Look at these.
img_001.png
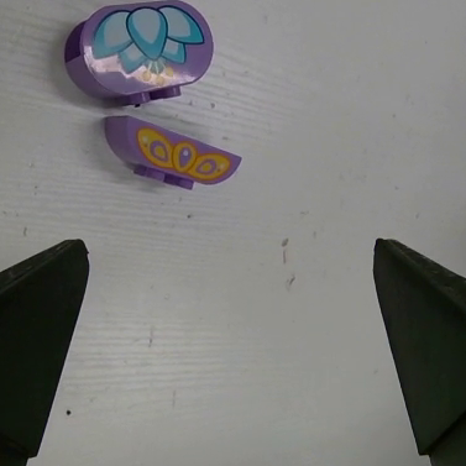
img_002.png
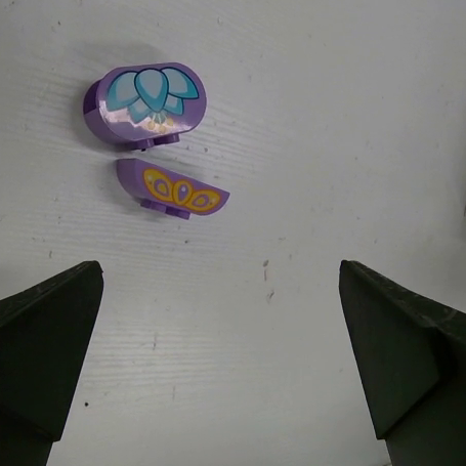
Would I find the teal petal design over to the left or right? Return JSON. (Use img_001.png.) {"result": "left"}
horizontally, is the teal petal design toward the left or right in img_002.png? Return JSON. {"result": "left"}
